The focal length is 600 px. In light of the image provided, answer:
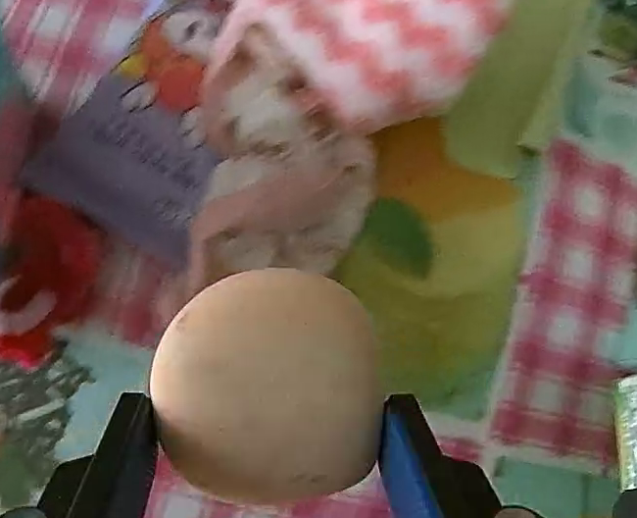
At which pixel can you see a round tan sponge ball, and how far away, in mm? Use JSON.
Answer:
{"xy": [266, 388], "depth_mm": 105}

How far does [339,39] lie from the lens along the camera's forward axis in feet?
0.54

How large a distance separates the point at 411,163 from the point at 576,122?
8.3 cm

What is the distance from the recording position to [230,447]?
0.338 feet

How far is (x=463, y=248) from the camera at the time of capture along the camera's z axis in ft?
0.70

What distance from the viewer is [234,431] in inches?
4.05

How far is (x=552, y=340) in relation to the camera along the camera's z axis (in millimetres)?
218

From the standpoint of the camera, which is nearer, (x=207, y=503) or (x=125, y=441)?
(x=125, y=441)

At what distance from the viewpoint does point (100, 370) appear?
183 mm

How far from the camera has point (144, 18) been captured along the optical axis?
19.9 centimetres

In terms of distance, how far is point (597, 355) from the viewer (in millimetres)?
223

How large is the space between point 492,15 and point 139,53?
0.11 m

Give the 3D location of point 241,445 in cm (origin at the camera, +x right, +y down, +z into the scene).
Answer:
(-1.3, 3.3, 10.3)

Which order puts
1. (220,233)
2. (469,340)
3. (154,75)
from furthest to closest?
1. (469,340)
2. (154,75)
3. (220,233)

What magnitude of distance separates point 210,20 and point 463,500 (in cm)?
16.1

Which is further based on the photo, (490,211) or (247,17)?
(490,211)

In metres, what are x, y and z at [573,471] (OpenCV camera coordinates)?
(0.103, 0.083, 0.214)

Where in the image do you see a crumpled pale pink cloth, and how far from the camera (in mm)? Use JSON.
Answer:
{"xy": [285, 201], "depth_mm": 167}

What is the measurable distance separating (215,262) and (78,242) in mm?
39
